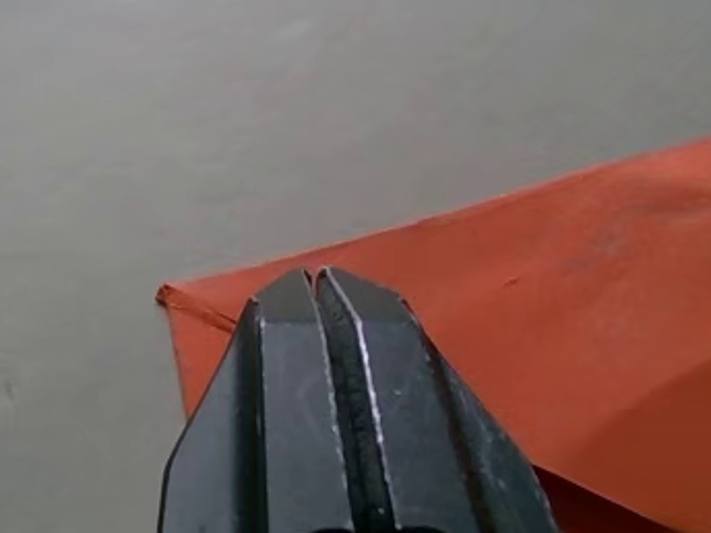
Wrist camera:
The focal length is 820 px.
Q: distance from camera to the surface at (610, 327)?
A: 10.8 cm
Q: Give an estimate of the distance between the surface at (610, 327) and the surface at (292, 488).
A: 5.9 cm
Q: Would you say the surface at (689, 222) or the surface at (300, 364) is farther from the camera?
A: the surface at (689, 222)
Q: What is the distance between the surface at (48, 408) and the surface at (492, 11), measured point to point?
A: 11.6 cm
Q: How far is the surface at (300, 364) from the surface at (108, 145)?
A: 7.2 cm
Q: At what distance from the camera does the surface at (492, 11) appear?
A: 16.5 cm
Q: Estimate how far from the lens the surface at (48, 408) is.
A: 9.7 cm
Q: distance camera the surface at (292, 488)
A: 6.2 cm
